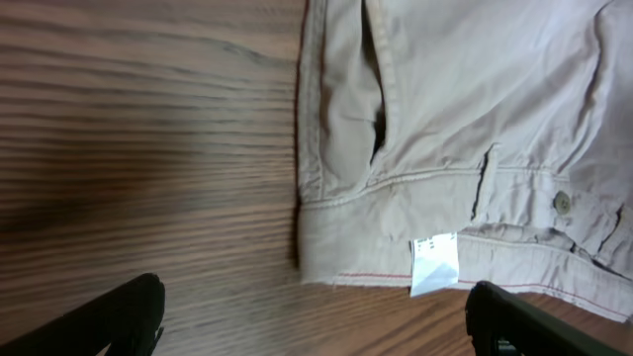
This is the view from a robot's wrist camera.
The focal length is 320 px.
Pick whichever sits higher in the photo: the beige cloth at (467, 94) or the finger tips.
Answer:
In the photo, the beige cloth at (467, 94) appears higher than the finger tips.
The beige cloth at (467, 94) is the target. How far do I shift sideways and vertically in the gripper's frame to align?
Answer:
It's 9.9 cm right and 3.0 cm up in the gripper's frame.
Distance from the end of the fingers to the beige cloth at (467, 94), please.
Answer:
I estimate 17.5 cm.
